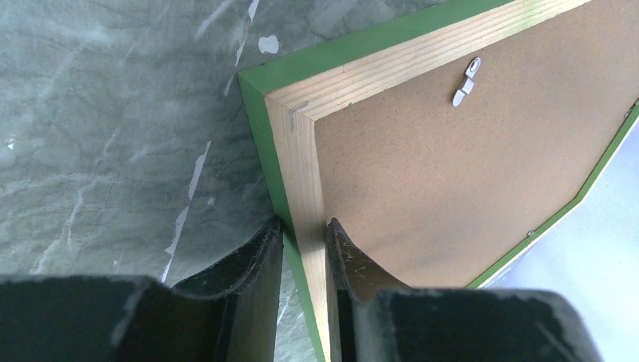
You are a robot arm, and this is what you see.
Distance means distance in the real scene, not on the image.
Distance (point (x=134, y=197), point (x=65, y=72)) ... 0.042 metres
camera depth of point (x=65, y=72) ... 0.079 metres
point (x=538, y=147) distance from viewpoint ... 0.254 metres
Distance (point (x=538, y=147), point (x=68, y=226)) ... 0.297 metres
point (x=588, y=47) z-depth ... 0.207 metres
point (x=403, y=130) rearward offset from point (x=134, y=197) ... 0.040 metres
